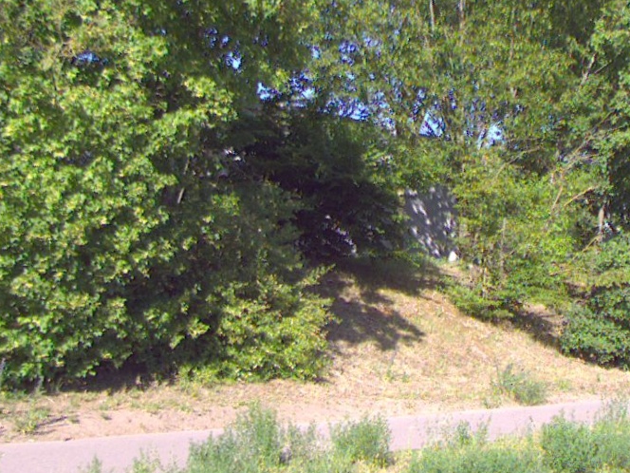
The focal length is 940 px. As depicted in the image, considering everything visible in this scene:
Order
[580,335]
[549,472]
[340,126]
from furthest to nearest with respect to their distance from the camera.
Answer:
[580,335]
[340,126]
[549,472]

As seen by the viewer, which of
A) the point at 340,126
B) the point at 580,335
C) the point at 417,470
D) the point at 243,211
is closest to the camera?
the point at 417,470

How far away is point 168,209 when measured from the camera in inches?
457

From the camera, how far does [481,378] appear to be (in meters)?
15.1

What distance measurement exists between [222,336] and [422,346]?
14.0 feet

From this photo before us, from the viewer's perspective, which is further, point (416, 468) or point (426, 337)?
point (426, 337)

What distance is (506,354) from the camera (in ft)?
55.2

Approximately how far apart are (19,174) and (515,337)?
10252 millimetres

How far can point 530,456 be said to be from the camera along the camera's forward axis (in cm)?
790

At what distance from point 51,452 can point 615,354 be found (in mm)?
12920

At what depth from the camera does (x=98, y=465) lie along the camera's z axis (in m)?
7.70

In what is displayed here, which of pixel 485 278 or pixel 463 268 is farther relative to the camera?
pixel 463 268

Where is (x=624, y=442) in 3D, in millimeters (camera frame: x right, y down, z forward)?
(2988, 1906, 8946)

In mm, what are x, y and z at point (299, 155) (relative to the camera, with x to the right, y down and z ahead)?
(-285, -1364, 16798)

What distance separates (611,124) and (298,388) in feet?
31.9

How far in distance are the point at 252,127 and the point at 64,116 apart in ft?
22.9

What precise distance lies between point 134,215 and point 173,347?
8.40ft

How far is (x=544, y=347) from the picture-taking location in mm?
17915

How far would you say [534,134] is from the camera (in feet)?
73.7

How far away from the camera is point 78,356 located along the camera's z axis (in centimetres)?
1130

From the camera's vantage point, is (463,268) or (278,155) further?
(463,268)

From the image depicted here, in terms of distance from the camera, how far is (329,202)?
18.0 m

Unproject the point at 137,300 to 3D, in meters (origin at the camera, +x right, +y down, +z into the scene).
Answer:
(-2.22, 0.78, 11.75)
